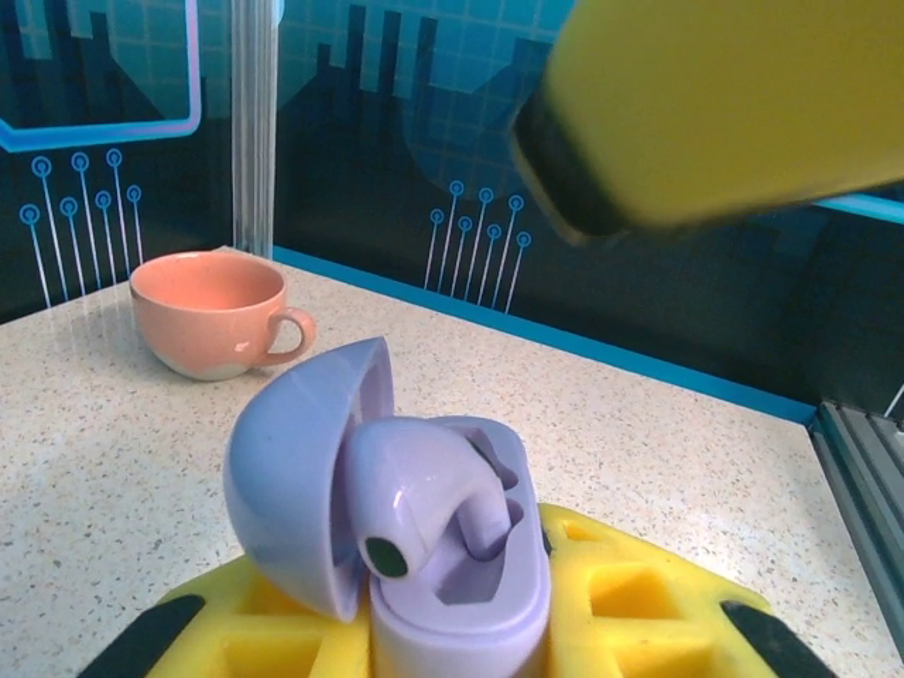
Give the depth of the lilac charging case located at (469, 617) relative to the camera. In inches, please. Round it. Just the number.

2

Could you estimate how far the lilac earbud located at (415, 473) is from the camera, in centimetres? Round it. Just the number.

6

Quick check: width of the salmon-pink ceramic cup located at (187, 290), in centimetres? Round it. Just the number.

11

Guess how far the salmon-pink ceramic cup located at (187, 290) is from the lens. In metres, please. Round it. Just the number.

0.47

